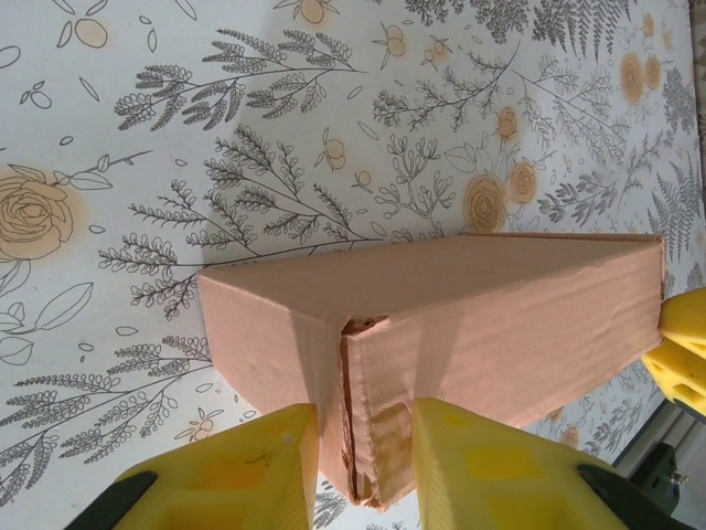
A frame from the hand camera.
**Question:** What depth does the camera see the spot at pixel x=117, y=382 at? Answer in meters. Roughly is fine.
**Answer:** 0.15 meters.

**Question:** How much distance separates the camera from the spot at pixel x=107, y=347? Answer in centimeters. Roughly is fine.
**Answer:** 15 centimeters.

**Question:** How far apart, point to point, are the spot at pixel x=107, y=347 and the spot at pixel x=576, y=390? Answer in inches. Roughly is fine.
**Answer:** 6 inches.

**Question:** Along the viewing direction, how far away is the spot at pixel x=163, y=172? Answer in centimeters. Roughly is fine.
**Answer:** 16 centimeters.

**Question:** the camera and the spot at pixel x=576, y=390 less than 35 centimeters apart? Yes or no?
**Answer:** Yes.

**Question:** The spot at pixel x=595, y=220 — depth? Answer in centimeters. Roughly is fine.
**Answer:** 33 centimeters.

